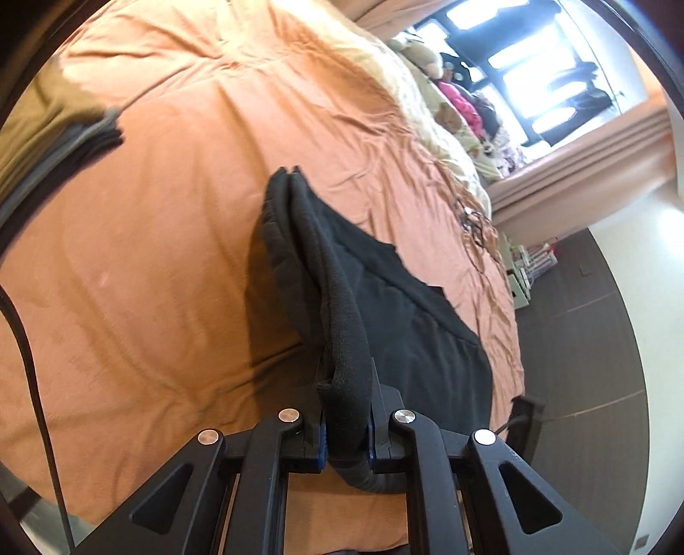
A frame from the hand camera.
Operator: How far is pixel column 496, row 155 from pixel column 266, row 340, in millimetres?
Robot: 1820 mm or so.
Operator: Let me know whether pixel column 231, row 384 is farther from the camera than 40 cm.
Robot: No.
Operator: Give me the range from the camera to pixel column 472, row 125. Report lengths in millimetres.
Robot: Roughly 1251 mm.
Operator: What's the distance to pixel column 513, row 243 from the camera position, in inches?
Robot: It's roughly 62.3 in from the lens.
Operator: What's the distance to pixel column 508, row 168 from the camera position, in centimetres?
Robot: Maybe 143.8 cm.
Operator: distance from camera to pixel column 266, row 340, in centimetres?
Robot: Its depth is about 23.4 cm.
